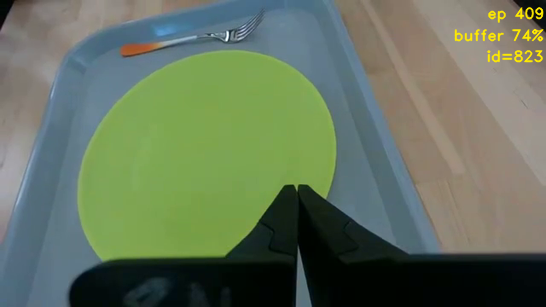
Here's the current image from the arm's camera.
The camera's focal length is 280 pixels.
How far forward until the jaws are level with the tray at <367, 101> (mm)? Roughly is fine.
166

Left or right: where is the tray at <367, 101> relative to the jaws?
right

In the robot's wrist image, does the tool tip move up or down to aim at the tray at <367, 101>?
up

